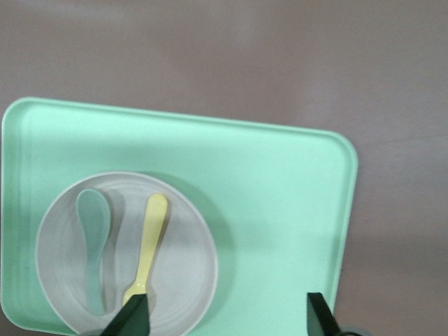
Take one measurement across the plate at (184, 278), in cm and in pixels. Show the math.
Actual size: about 20.0 cm
Edge pixels: (37, 235), (216, 280)
Size in the image = sqrt((216 - 37)^2 + (280 - 235)^2) = 185 px
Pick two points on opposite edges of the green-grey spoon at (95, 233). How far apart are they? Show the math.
Actual size: about 14.4 cm
Edge pixels: (90, 189), (104, 312)
Size in the image = sqrt((104 - 90)^2 + (312 - 189)^2) = 124 px
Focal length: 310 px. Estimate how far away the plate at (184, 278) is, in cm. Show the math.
Distance from the camera = focal length * actual size / size in the image = 310 * 20.0 / 185 = 33.5 cm
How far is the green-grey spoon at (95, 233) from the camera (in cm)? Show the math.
Distance from the camera = focal length * actual size / size in the image = 310 * 14.4 / 124 = 36.0 cm
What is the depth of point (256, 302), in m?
0.344
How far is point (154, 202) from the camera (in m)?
0.328
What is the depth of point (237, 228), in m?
0.334
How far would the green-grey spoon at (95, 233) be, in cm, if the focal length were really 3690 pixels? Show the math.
Distance from the camera = focal length * actual size / size in the image = 3690 * 14.4 / 124 = 428.5 cm
